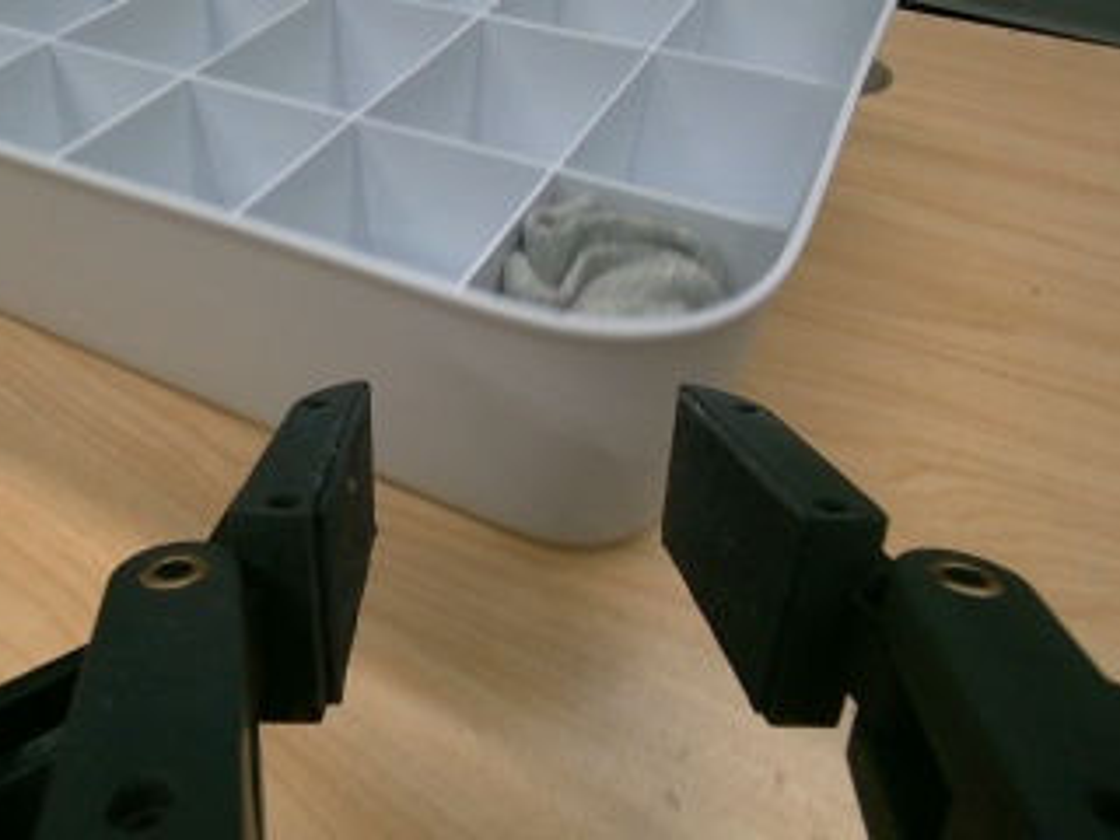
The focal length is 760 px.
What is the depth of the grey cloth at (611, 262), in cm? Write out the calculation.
Actual span ≈ 5.2 cm
Edges: (521, 240), (725, 291)
Apparent span = sqrt((725 - 521)^2 + (291 - 240)^2) = 210 px
Depth = focal length * actual span / apparent span = 760 * 5.2 / 210 = 18.8 cm
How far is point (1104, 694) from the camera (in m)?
0.054
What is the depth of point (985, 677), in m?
0.056
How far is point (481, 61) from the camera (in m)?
0.260
